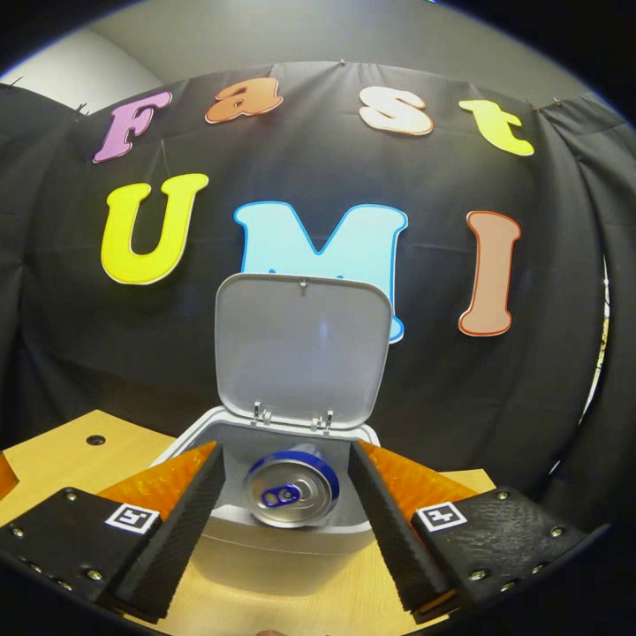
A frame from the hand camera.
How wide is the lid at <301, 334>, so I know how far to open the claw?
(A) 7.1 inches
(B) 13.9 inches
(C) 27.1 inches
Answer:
(A) 7.1 inches
